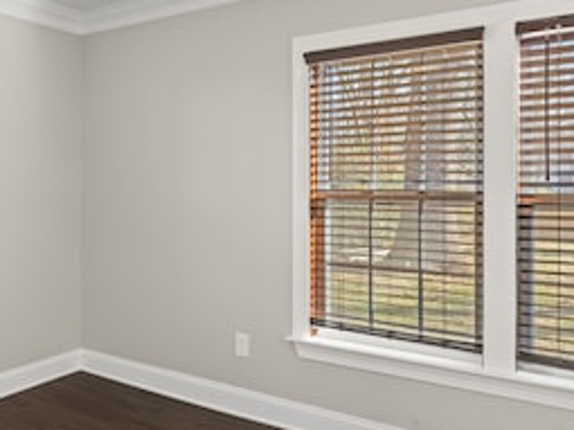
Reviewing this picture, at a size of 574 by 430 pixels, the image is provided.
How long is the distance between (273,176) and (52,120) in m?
1.62

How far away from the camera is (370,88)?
3307 millimetres

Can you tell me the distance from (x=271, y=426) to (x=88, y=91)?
8.21 feet

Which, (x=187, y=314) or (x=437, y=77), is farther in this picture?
(x=187, y=314)

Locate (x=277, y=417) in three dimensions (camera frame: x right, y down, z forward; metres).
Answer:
(-0.09, 1.12, 3.53)

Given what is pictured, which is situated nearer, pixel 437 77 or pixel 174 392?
pixel 437 77

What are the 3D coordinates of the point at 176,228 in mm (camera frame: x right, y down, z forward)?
(-719, 85, 3812)

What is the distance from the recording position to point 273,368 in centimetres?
355

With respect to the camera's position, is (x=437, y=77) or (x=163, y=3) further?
(x=163, y=3)

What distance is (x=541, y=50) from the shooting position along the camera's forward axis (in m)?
2.96

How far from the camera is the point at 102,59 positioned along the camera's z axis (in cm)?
404

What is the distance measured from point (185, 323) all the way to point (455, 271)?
1.60 metres

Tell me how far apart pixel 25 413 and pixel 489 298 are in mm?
2517

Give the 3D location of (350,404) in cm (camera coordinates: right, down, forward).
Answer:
(28, 97, 337)

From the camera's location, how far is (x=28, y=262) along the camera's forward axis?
377cm

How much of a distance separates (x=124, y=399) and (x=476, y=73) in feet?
8.72

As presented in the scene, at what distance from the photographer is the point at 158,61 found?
3.82 m

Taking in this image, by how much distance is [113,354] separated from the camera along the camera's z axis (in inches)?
160

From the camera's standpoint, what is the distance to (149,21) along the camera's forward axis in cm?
383

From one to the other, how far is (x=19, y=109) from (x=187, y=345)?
1.85 m

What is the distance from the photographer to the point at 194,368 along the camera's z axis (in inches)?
149
